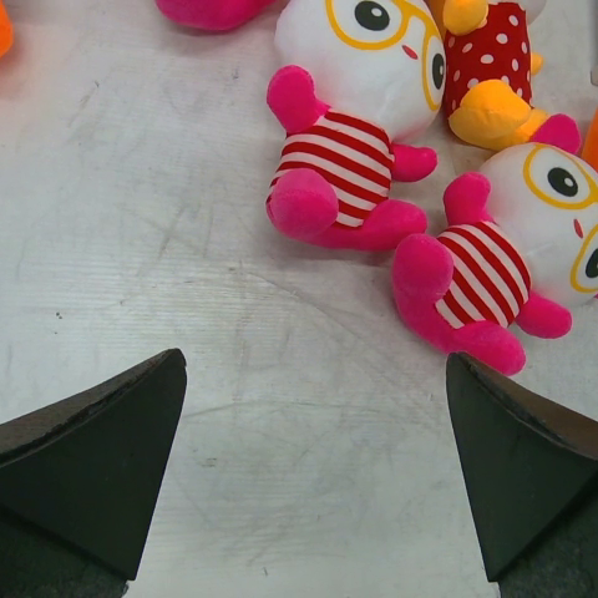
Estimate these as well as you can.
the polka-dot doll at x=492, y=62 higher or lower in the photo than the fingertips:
higher
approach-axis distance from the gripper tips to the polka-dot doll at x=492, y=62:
10.0 in
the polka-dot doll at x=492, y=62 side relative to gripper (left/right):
right
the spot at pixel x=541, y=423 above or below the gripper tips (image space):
below
